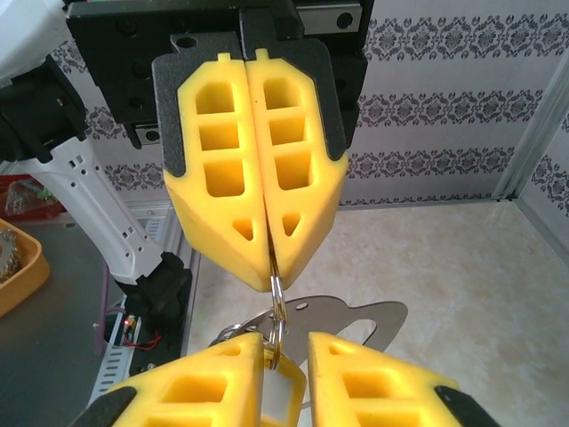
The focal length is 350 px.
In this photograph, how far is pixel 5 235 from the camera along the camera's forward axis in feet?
2.178

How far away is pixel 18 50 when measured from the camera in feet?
0.896

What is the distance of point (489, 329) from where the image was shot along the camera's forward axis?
56.9 centimetres

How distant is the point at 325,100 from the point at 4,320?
72.9cm

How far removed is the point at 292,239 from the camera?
0.091 metres

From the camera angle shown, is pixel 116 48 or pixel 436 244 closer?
pixel 116 48

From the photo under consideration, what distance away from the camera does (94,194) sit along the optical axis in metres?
0.408

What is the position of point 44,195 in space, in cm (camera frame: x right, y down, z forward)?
(-55.7, -5.1, 80.1)

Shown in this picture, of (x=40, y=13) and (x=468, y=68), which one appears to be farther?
(x=468, y=68)

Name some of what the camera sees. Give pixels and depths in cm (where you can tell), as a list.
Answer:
- keyring (277, 294)
- orange bin (18, 262): 64.5 cm
- yellow tag (287, 396)

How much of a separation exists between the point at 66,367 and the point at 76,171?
33.6 cm

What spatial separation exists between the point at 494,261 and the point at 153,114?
71.6 cm

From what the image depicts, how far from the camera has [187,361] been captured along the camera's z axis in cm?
7.5

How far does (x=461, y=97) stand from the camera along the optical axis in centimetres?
69.4

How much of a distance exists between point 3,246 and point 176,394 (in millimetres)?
768

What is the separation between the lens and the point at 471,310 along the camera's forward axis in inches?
23.45

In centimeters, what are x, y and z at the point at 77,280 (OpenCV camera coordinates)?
(-39.1, 12.0, 65.5)

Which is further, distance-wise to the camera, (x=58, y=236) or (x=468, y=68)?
(x=58, y=236)
